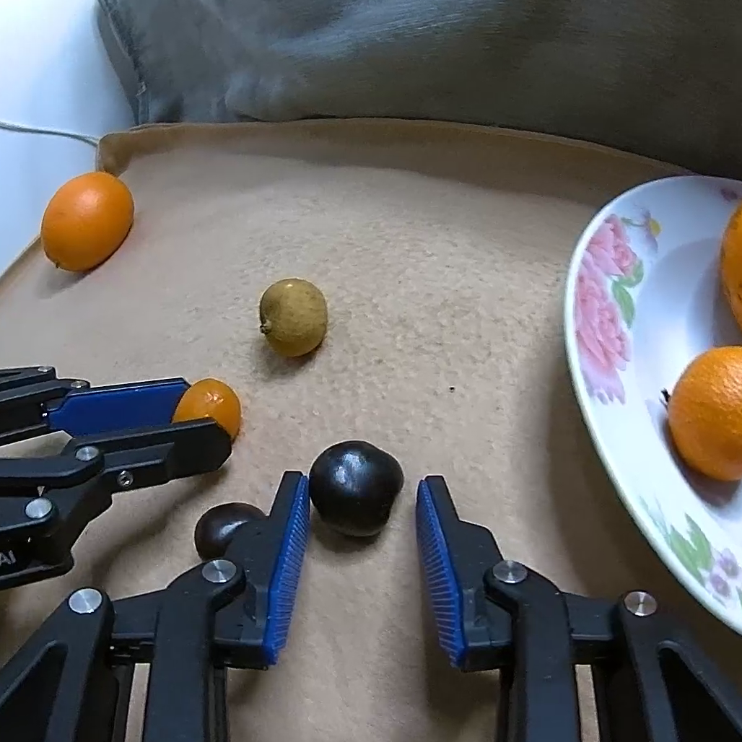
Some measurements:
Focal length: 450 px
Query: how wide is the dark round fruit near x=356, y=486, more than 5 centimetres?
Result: No
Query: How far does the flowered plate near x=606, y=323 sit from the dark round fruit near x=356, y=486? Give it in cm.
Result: 8.6 centimetres
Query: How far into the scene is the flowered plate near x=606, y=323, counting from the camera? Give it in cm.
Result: 11.5 centimetres
